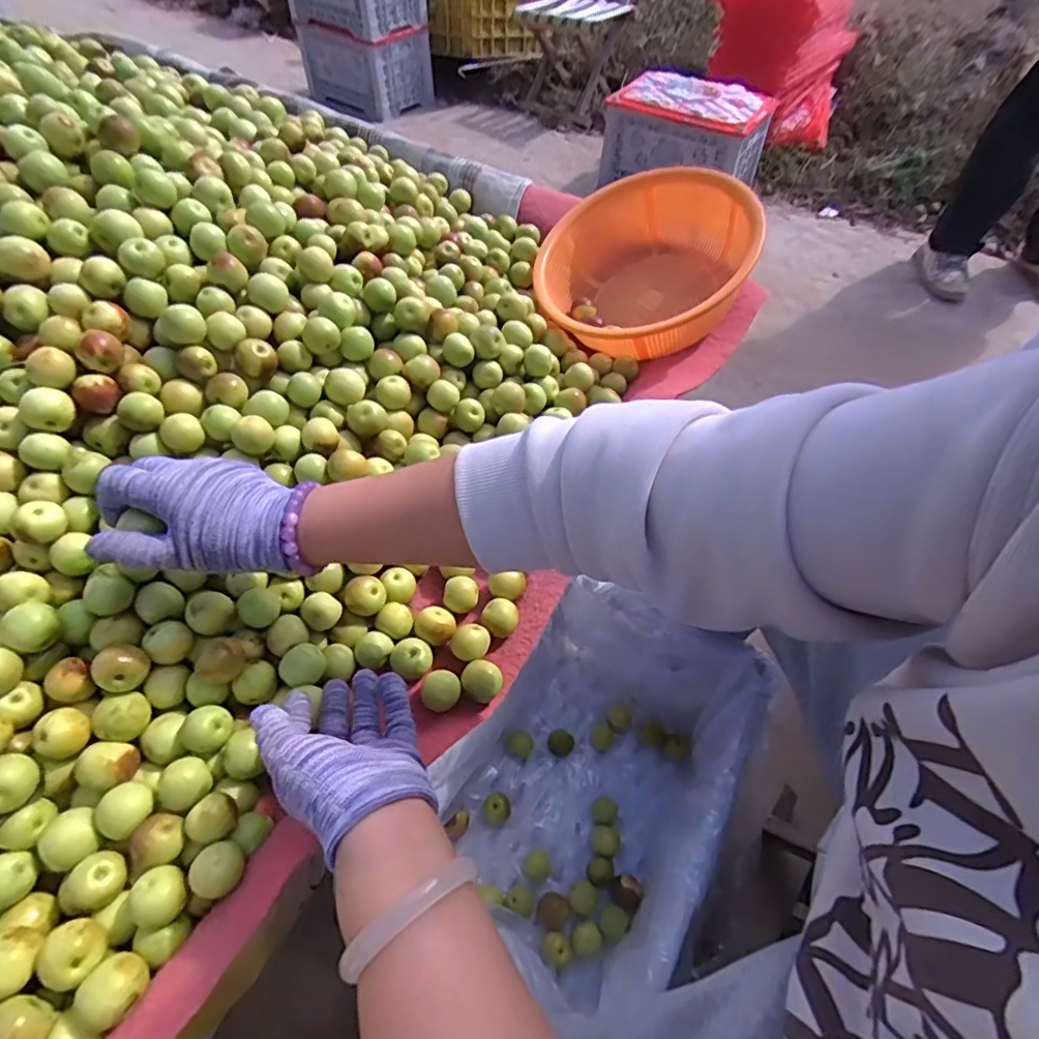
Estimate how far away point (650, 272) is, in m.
0.647
